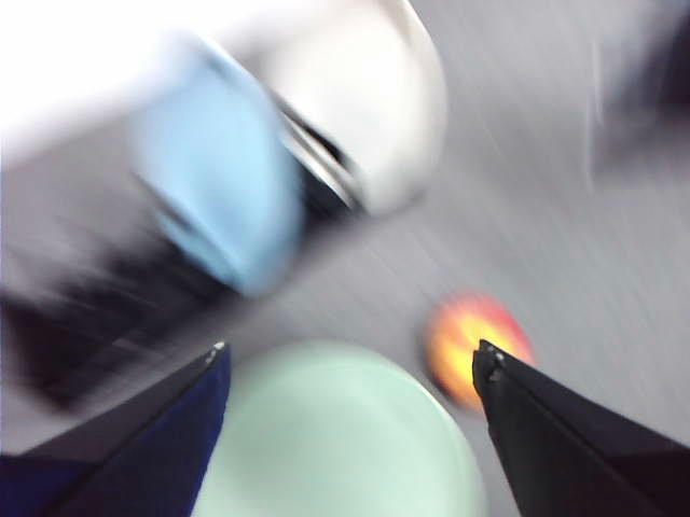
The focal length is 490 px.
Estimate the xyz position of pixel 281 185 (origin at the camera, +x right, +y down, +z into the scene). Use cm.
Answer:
(-5.6, -5.8, 38.4)

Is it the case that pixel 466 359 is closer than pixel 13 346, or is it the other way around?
pixel 466 359

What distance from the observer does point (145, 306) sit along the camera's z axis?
1.513 ft

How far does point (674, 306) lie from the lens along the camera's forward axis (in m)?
0.442

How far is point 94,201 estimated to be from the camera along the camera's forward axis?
587 millimetres

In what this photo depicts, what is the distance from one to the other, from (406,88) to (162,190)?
0.261m

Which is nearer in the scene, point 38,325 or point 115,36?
point 38,325

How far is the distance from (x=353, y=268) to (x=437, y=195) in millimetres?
136

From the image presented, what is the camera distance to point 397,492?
356mm

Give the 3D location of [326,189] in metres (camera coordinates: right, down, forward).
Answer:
(-0.030, -0.077, 0.530)

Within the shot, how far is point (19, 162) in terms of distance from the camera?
2.102 feet

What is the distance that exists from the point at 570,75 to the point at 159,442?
0.716m

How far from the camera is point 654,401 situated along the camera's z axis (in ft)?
1.291

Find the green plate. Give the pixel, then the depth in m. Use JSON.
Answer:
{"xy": [339, 430], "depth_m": 0.383}

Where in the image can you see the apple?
(473, 346)

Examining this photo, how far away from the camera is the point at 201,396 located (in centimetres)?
10.8

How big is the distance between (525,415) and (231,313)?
1.301ft

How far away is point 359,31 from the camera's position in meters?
0.498

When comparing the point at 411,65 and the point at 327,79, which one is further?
the point at 327,79
